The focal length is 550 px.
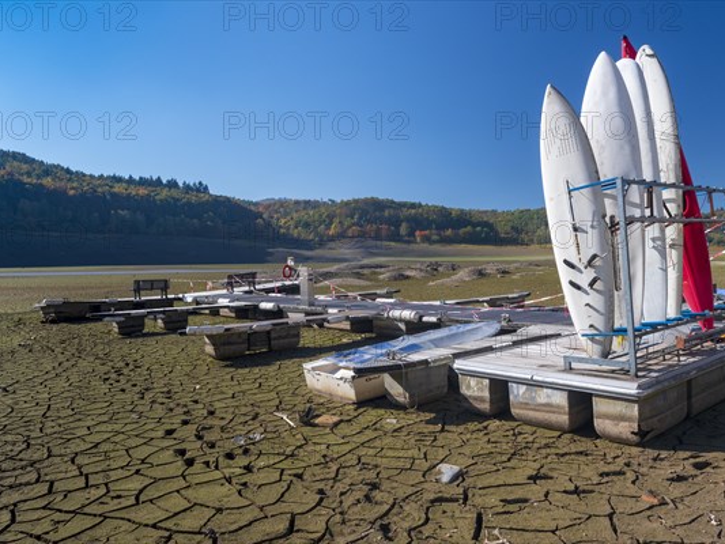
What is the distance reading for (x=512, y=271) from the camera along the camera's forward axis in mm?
40219

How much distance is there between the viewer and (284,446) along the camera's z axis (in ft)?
19.0

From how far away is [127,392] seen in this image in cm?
831

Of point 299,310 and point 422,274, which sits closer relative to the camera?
point 299,310

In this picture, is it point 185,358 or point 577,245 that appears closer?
point 577,245

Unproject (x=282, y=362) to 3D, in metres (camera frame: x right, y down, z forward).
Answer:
(-1.52, 1.72, 10.43)

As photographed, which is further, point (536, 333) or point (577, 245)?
point (536, 333)

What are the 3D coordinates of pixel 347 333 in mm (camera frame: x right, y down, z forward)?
(-373, 1537, 13637)

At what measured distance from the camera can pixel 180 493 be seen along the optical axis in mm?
4693

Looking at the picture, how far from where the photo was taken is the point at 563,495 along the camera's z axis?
4.51 metres

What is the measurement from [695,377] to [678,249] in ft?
5.57

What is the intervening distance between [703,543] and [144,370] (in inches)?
347

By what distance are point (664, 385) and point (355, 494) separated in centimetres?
332

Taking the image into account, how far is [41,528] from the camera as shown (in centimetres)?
413

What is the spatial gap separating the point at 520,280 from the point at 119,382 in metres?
26.6

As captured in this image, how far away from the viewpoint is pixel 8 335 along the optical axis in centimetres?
1443

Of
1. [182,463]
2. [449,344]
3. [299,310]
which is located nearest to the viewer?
[182,463]

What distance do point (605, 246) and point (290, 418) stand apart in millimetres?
4206

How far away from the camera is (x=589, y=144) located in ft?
20.5

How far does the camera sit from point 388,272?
40.7 metres

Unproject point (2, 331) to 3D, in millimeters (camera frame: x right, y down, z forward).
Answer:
(-10053, 1653, 15231)

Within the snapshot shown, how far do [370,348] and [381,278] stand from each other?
2975 centimetres

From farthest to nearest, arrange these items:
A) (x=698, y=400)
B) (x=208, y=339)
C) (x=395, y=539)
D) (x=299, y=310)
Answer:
(x=299, y=310)
(x=208, y=339)
(x=698, y=400)
(x=395, y=539)
